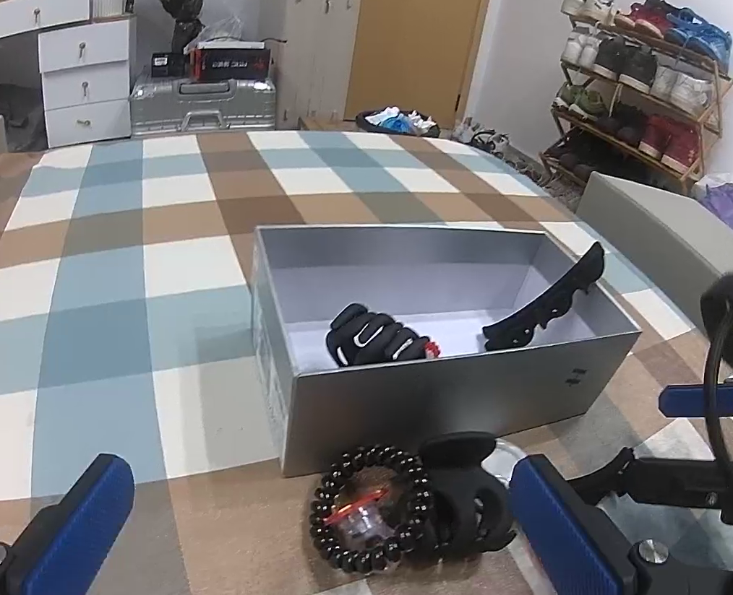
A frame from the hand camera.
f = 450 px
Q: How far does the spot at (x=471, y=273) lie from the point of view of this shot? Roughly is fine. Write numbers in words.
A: Twenty-seven centimetres.
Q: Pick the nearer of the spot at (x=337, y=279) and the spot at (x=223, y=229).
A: The spot at (x=337, y=279).
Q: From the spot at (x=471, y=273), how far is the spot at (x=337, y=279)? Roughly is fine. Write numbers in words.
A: Nine centimetres.
